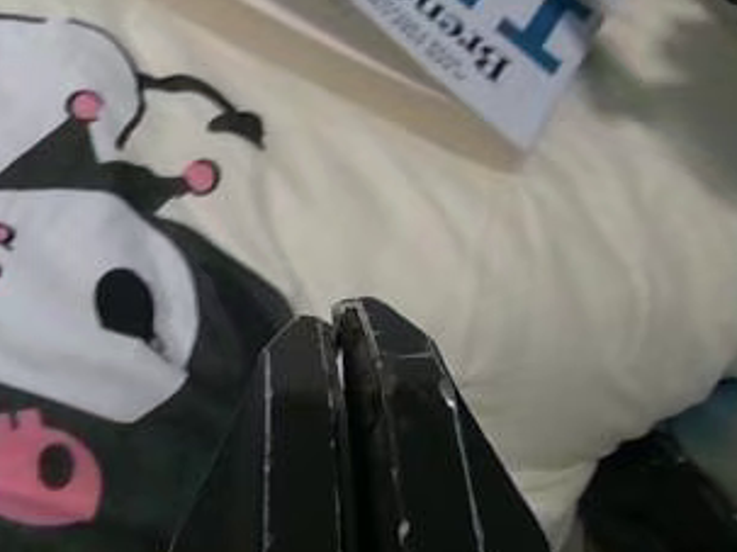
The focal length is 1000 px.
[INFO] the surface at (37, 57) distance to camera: 26.7 centimetres
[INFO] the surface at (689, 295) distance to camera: 32.8 centimetres
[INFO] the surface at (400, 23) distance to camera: 29.8 centimetres
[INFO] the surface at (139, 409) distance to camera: 22.8 centimetres
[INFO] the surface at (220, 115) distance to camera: 28.2 centimetres
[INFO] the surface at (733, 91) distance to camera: 36.0 centimetres
